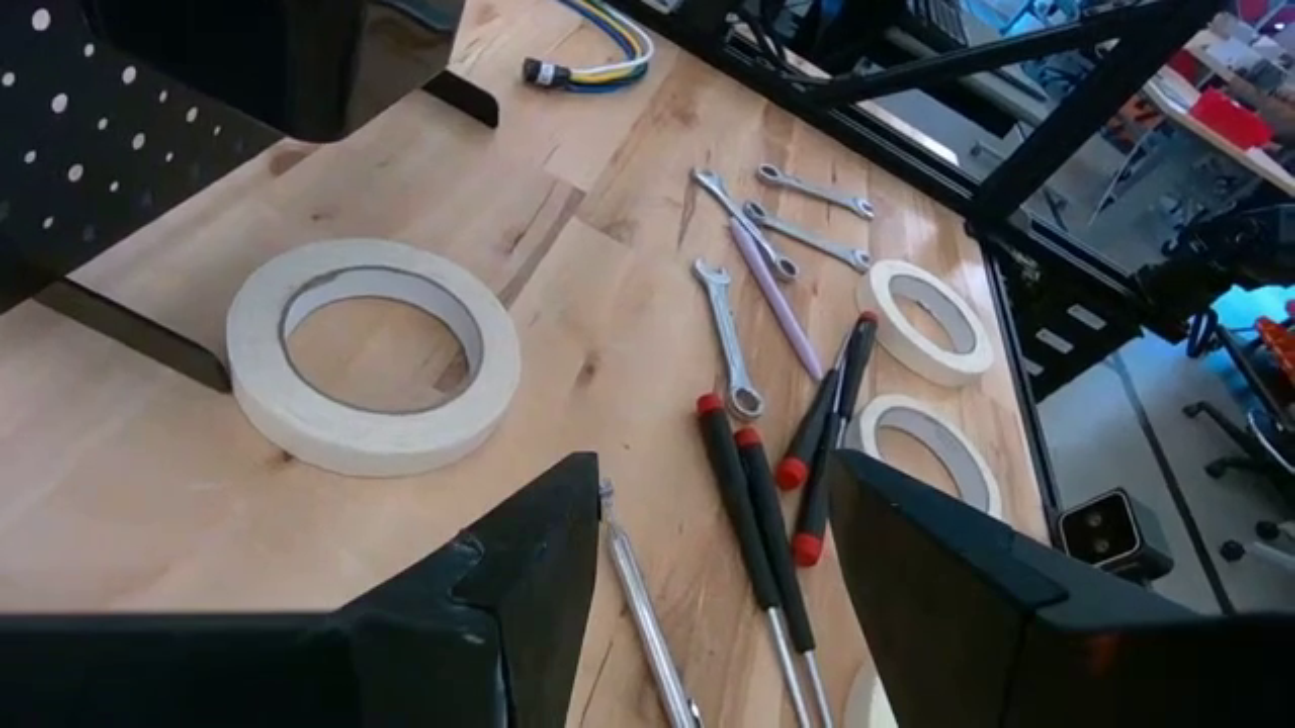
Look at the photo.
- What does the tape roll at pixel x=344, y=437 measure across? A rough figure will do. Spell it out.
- Four inches
